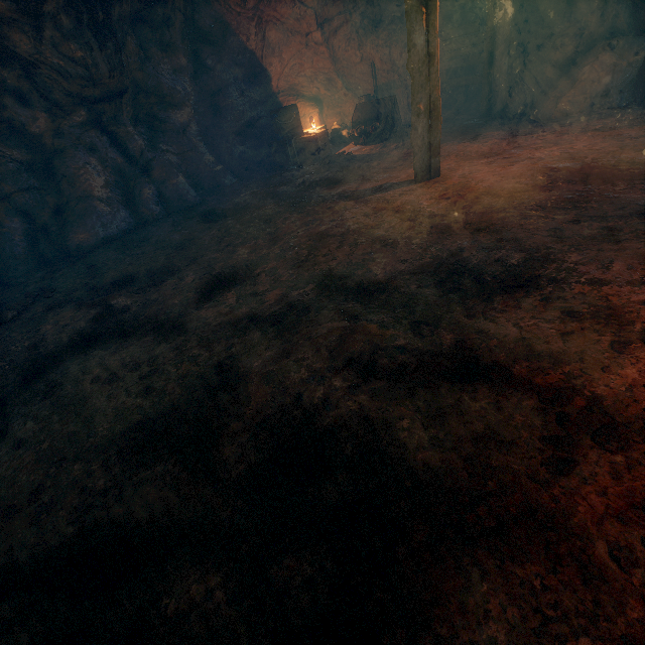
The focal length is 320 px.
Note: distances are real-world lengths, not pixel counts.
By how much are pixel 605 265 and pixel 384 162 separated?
6.97 meters

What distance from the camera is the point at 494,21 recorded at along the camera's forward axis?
9.30 metres

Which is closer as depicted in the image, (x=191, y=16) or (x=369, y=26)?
(x=191, y=16)

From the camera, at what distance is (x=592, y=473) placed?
79.8 inches

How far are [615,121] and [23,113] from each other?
14.0 meters

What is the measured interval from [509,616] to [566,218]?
4.57 m

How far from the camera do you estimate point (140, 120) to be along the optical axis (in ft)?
33.2

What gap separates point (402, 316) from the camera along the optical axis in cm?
357

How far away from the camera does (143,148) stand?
31.8 feet

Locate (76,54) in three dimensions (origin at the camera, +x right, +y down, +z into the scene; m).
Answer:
(-5.58, -6.05, 7.30)

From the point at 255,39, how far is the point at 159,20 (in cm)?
397

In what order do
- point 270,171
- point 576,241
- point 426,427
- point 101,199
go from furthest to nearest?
point 270,171
point 101,199
point 576,241
point 426,427

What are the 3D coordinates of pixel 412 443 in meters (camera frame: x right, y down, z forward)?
(0.68, 0.92, 2.44)

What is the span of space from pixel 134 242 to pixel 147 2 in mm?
6033

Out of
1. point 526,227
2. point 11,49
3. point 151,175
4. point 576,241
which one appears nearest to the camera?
point 576,241

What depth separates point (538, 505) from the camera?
6.51 feet

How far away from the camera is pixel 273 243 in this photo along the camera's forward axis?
239 inches

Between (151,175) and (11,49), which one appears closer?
(11,49)

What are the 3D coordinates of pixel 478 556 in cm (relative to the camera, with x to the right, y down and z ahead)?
(90, 135, 186)

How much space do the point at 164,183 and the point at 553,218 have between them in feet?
33.4

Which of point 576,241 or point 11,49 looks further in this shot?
point 11,49

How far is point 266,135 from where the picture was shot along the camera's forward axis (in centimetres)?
1344

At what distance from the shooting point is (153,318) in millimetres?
4906
